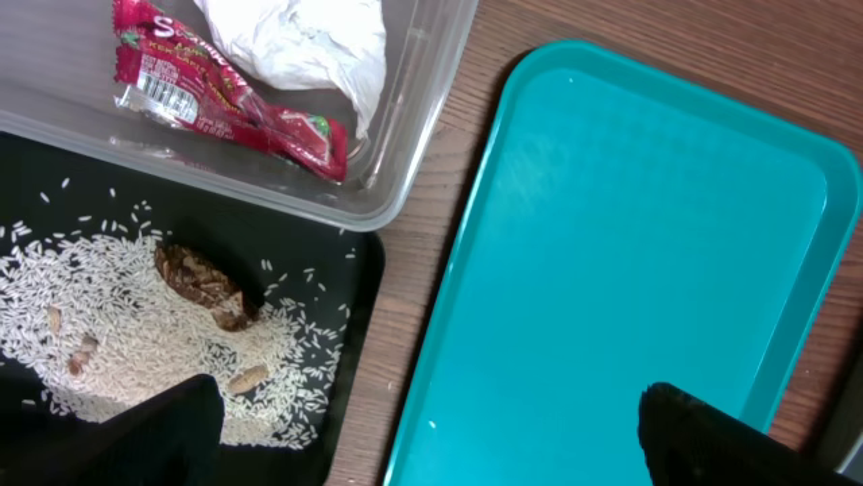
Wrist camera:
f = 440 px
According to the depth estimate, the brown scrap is 26.1 centimeters from the camera.
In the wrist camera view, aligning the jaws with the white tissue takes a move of 6.7 centimeters to the left and 6.8 centimeters up.
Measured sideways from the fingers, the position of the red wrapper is 10.6 centimeters to the left.
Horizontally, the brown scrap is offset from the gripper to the left.
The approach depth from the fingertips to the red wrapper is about 16.9 centimeters.
